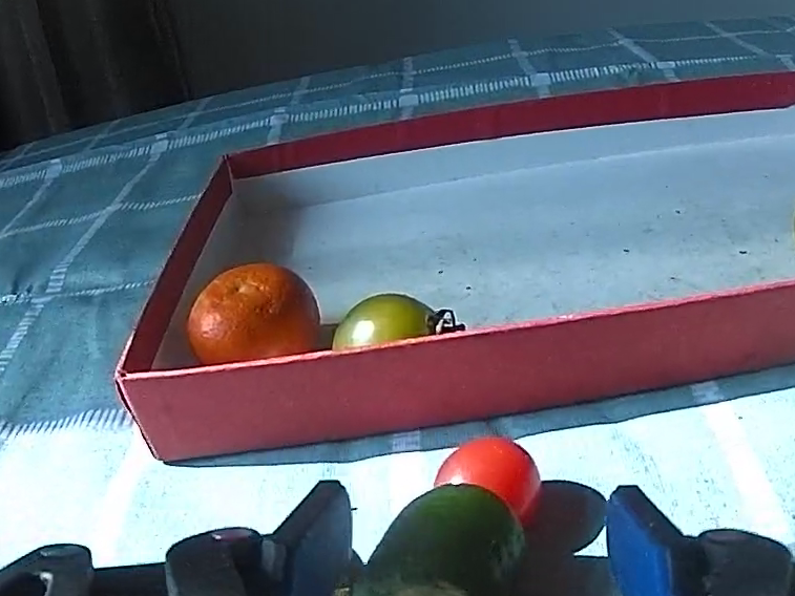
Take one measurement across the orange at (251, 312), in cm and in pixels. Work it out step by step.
True span ≈ 4.3 cm
Endpoints: (188, 320), (316, 304)
Span in pixels = √((316 - 188)² + (320 - 304)²) = 129 px
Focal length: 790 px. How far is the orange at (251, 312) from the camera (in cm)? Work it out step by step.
Distance = focal length × true span / span in pixels = 790 × 4.3 / 129 = 26.3 cm
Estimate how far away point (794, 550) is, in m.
0.172
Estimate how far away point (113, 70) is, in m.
1.112
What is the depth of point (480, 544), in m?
0.153
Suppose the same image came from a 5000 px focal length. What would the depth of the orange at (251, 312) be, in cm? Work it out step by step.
Distance = focal length × true span / span in pixels = 5000 × 4.3 / 129 = 166.7 cm
